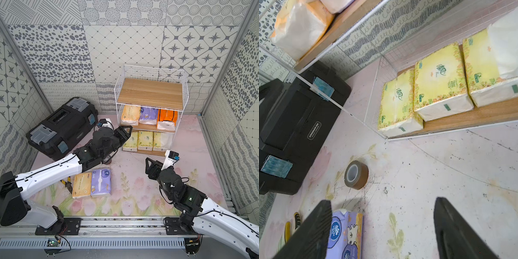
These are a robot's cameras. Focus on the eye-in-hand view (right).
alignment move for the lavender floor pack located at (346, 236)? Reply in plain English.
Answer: 0.063 metres left and 0.236 metres down, then it's aligned.
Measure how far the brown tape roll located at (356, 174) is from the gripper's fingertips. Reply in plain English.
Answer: It measures 0.321 metres.
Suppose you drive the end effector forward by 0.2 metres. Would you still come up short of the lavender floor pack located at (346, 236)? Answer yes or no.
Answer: No.
